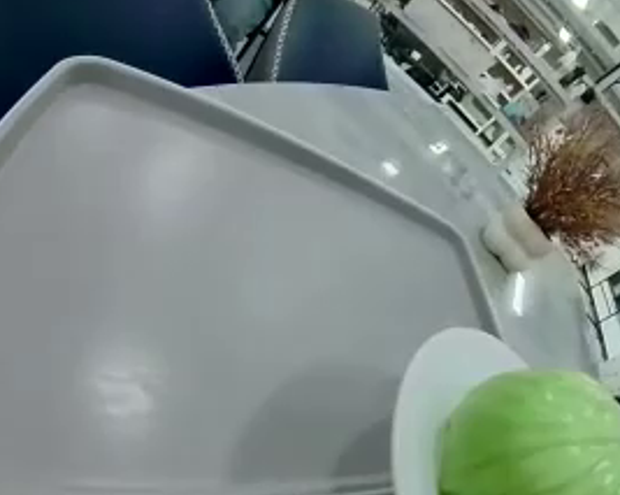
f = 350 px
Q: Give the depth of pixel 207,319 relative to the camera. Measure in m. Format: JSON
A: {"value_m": 0.186}
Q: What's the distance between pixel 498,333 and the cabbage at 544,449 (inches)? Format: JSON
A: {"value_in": 8.9}
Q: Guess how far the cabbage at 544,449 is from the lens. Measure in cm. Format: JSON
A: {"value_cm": 8.2}
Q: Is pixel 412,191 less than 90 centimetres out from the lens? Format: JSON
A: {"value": true}
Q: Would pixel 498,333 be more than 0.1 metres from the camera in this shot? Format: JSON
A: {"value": true}
